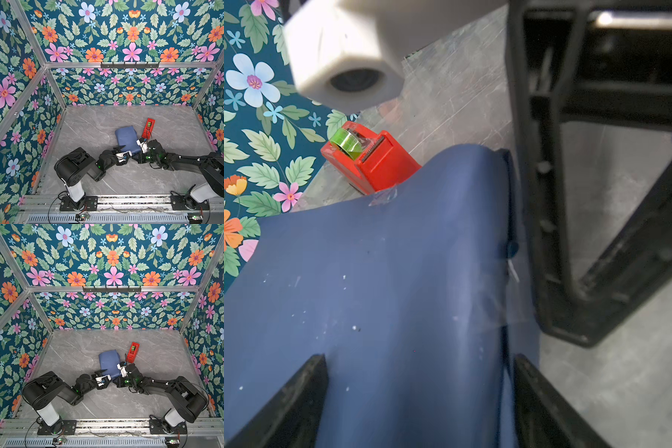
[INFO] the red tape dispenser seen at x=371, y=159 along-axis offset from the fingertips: 18.3 cm
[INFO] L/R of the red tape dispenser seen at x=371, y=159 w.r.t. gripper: left
